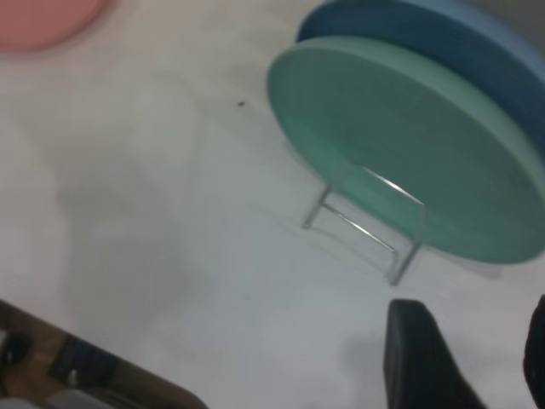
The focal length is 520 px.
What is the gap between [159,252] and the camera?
442 millimetres

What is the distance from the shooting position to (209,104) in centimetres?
47.4

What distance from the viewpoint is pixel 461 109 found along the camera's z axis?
9.45 inches

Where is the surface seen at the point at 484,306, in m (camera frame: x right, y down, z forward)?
(0.166, 0.075, 0.401)

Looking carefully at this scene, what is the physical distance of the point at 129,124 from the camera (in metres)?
0.478

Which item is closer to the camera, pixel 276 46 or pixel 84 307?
pixel 84 307

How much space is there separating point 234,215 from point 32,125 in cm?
21.4

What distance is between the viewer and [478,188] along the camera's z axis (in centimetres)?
30.0

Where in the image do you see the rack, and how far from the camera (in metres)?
[363, 229], 0.428 metres

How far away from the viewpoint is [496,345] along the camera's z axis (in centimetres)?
39.2

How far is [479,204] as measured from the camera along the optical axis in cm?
31.6

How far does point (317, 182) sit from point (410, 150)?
13.3 centimetres

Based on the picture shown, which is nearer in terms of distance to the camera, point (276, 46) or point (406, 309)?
point (406, 309)

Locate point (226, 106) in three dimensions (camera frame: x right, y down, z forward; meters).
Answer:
(-0.037, -0.093, 0.472)

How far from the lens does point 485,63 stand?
245 mm

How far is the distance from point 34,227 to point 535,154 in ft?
1.304

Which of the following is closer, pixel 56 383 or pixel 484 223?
pixel 484 223

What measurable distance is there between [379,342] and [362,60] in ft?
0.759
